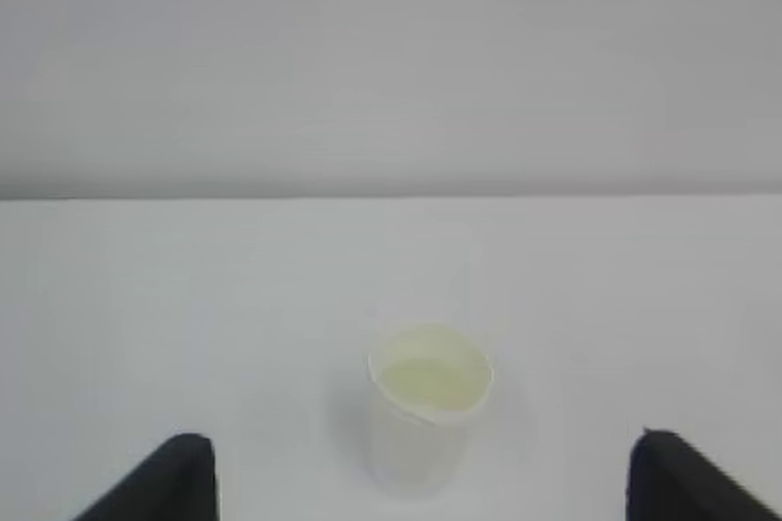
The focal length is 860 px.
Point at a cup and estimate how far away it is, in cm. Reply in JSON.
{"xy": [428, 372], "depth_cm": 50.1}
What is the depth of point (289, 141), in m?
0.710
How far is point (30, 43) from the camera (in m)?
0.611
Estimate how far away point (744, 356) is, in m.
0.613
